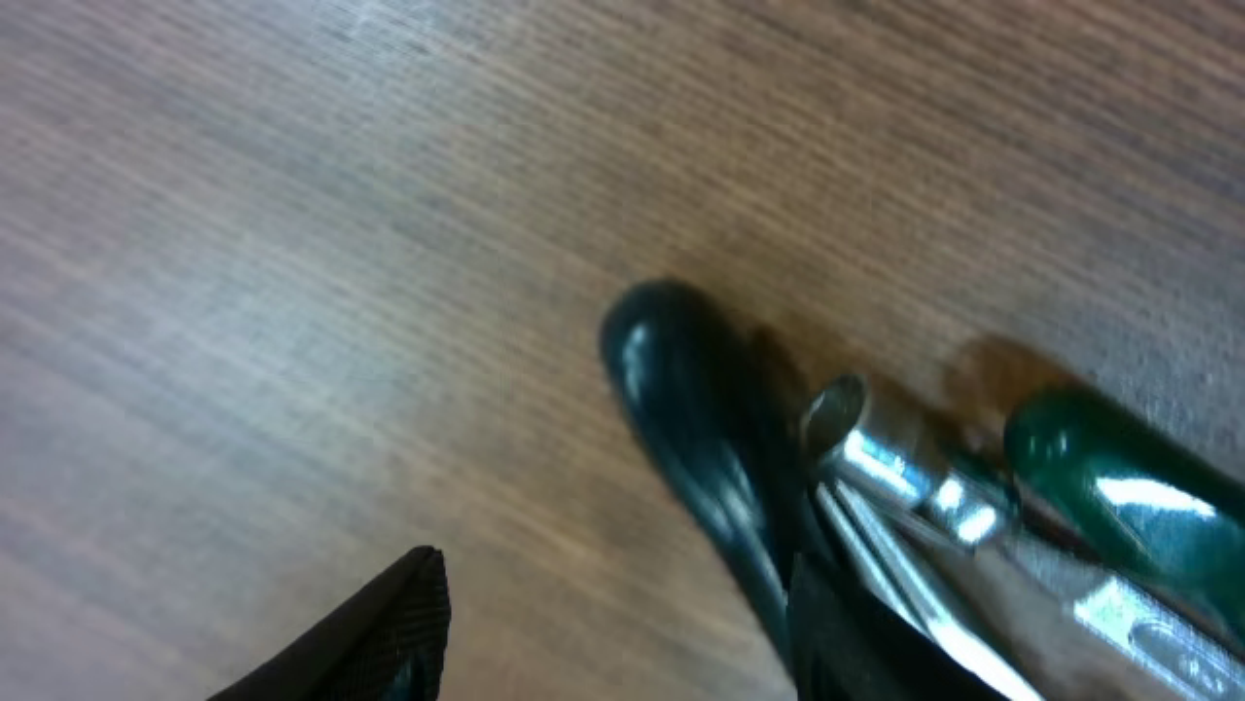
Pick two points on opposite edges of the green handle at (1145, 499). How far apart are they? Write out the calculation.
Physical size ≈ 2.1 cm
Edge pixels: (1105, 563), (1180, 447)
Size in pixels = √((1180 − 1105)² + (563 − 447)²) = 138 px
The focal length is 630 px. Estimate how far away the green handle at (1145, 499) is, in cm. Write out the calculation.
Distance = focal length × physical size / size in pixels = 630 × 2.1 / 138 = 9.6 cm
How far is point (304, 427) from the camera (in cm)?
13.2
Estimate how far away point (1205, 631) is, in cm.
10.5
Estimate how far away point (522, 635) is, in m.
0.138
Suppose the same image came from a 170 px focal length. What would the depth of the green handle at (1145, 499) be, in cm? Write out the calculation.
Distance = focal length × physical size / size in pixels = 170 × 2.1 / 138 = 2.6 cm
